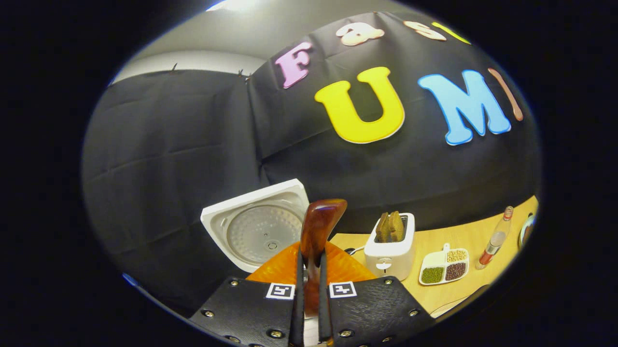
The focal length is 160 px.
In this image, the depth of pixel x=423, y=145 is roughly 42.3 cm.
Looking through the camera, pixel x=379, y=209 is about 57.9 cm away.
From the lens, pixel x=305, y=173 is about 72.6 cm away.
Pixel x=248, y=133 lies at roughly 90.6 cm from the camera.
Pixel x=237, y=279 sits 6.1 cm from the camera.
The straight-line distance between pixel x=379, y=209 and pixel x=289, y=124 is 60.4 cm.
